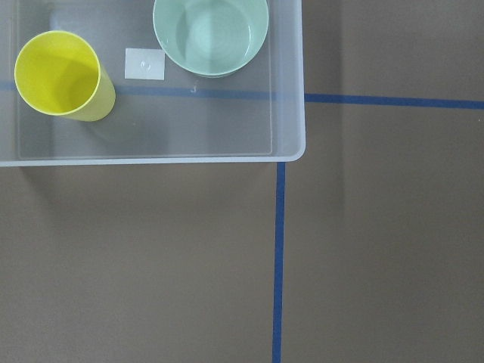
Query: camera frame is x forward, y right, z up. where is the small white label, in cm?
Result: 40.5, -11.3, 13.8
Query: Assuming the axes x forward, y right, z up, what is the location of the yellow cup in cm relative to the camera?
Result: 37.6, -19.4, 11.5
